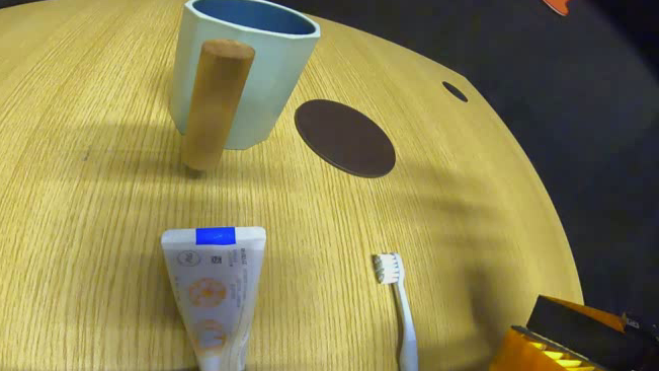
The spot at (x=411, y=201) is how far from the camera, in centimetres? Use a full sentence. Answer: The estimated depth of the spot at (x=411, y=201) from the camera is 28.7cm.
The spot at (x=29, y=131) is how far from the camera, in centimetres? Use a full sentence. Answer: The estimated depth of the spot at (x=29, y=131) from the camera is 16.9cm.
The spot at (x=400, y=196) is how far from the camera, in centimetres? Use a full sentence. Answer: The estimated depth of the spot at (x=400, y=196) from the camera is 28.3cm.
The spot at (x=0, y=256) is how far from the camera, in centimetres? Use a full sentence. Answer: The estimated depth of the spot at (x=0, y=256) from the camera is 11.0cm.
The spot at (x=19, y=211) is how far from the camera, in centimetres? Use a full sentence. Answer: The estimated depth of the spot at (x=19, y=211) from the camera is 13.2cm.
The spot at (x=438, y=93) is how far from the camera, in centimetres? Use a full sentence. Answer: The estimated depth of the spot at (x=438, y=93) from the camera is 51.7cm.
